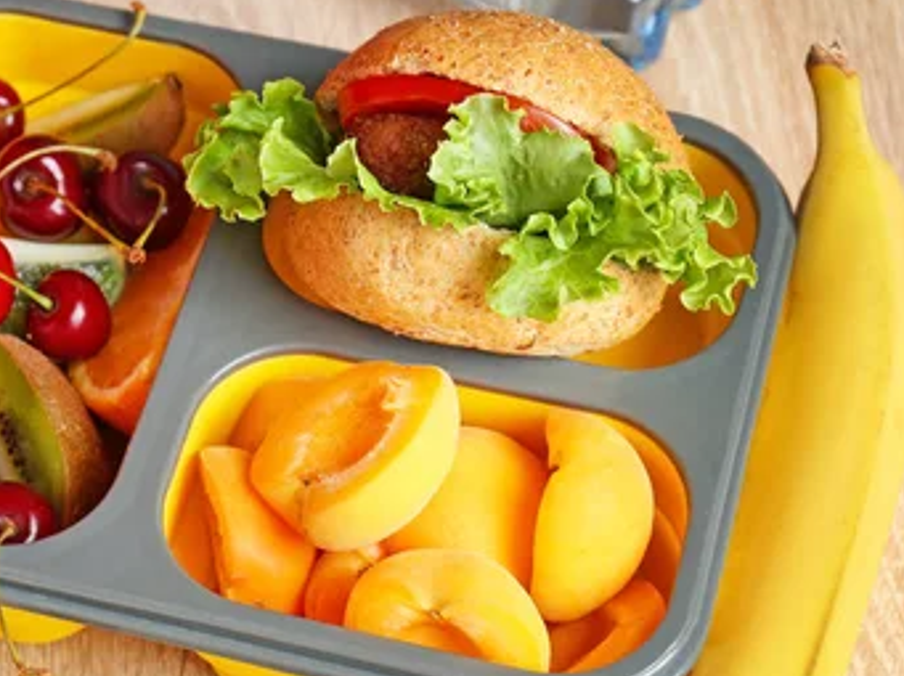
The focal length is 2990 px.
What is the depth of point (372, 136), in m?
0.718
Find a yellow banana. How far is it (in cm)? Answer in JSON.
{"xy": [815, 454], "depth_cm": 71.4}
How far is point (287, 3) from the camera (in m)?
0.862
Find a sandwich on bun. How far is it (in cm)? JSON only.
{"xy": [473, 186], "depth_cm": 69.0}
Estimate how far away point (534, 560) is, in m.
0.697
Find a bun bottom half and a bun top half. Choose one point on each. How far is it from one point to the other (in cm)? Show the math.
Bun bottom half: pixel (433, 282), depth ≈ 70.6 cm
Bun top half: pixel (515, 70), depth ≈ 70.2 cm
Difference across the image ≈ 5.3 cm
Depth difference = 70.6 − 70.2 = 0.4 cm
Distance = √(difference across the image² + depth difference²) = √(5.3² + 0.4²) = 5.3 cm
